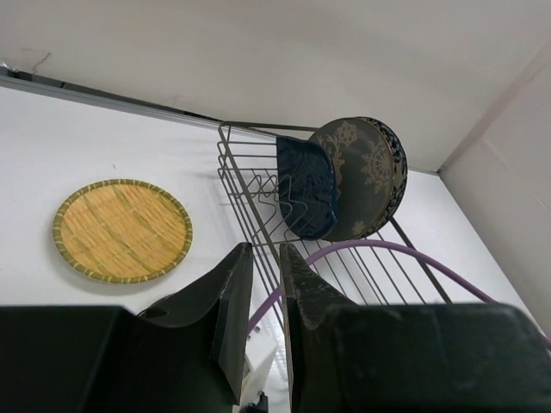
Operator: In a straight line, is the yellow-tan plate near column 122, row 230 more than 100 cm from where the gripper's fingertips are? True or false?
Robot: false
Operator: Is the navy leaf-shaped plate near column 306, row 185 within reach for the gripper fingertips if they can only go 60 cm in a straight line? True or false?
Robot: true
